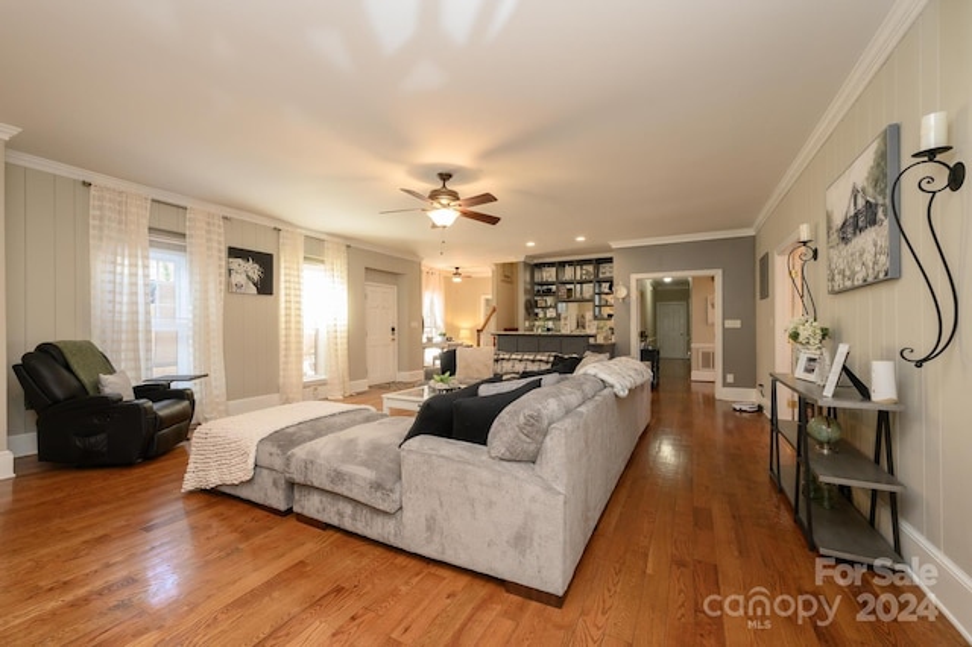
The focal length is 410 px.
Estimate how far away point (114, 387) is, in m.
3.475
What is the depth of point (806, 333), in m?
2.473
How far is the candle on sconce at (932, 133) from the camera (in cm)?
148.6
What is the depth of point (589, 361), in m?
4.160
